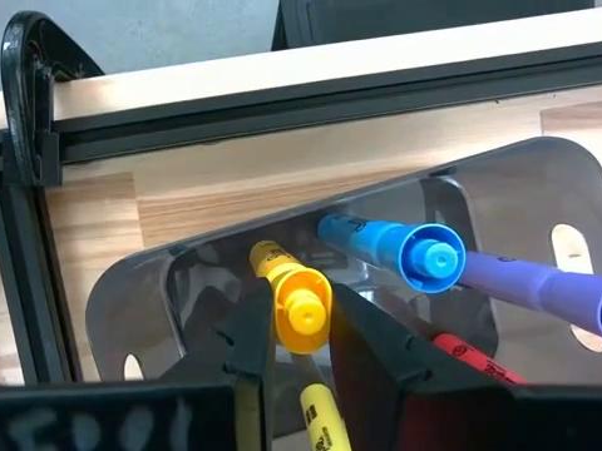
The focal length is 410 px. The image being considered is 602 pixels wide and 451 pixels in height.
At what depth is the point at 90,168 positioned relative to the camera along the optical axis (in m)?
0.21

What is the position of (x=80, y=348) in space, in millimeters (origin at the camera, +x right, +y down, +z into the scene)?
(-121, 68, 212)

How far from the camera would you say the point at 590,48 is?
0.23m

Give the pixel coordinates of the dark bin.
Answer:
[493,188]

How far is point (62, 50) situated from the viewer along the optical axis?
0.20 meters

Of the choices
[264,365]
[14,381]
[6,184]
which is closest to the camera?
[264,365]

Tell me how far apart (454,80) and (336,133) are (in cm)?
6.6

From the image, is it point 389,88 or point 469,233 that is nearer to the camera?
point 389,88

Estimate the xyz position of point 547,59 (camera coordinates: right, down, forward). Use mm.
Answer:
(128, -87, 222)

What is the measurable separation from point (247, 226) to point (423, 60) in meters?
0.13

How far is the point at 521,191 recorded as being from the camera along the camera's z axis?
7.68 inches

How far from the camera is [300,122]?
0.20 meters

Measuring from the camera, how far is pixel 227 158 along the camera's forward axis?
21.8 cm

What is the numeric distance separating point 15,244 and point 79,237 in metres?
0.03

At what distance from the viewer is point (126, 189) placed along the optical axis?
211 mm

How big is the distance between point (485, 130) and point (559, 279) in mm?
128

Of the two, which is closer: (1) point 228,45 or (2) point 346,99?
(2) point 346,99

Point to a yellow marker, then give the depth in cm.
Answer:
[301,307], 10.0 cm

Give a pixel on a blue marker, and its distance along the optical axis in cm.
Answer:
(424, 256), 10.5 cm

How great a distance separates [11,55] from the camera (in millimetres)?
160
